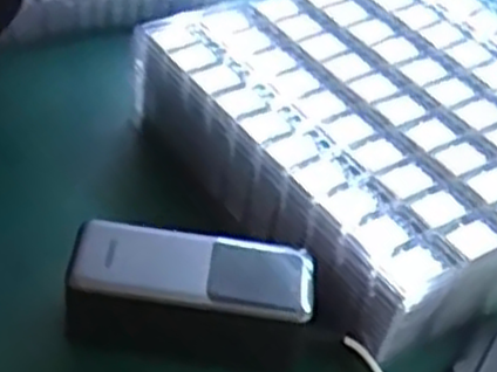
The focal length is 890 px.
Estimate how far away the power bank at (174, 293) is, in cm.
49.4
